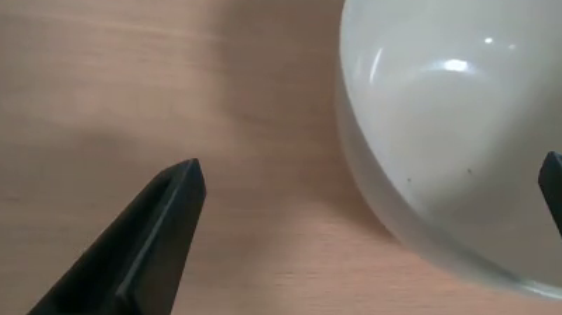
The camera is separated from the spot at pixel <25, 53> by 7.6 in.
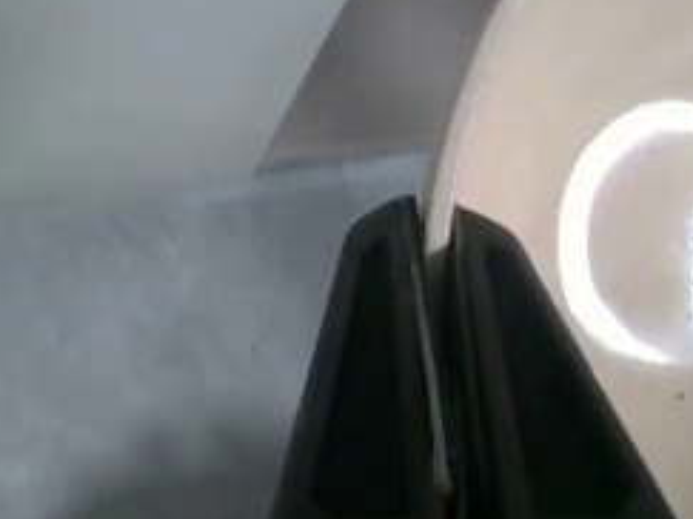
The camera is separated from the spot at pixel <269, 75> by 21.3 in.
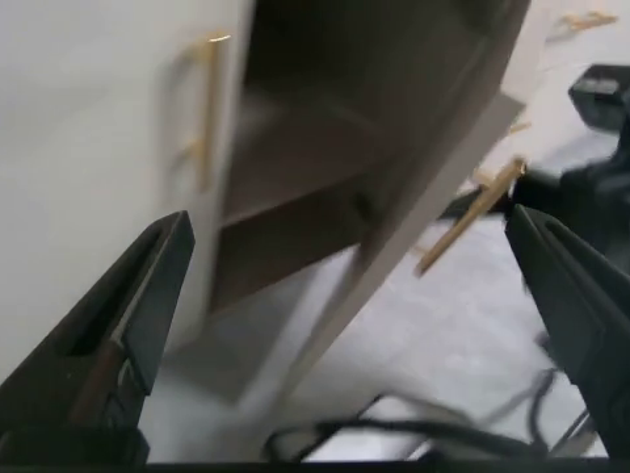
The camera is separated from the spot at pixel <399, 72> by 25.3 in.
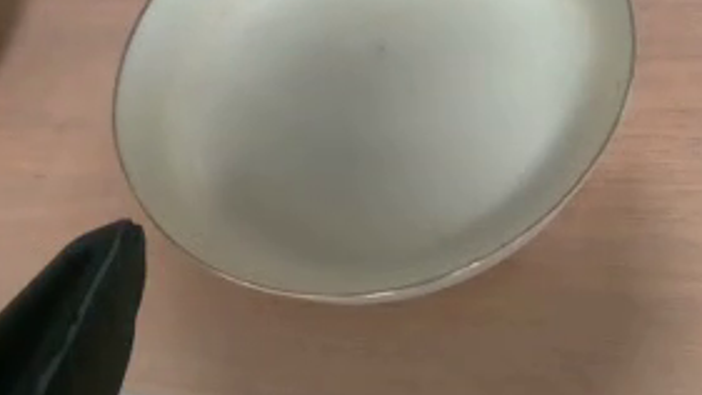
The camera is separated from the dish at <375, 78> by 9.9 in.
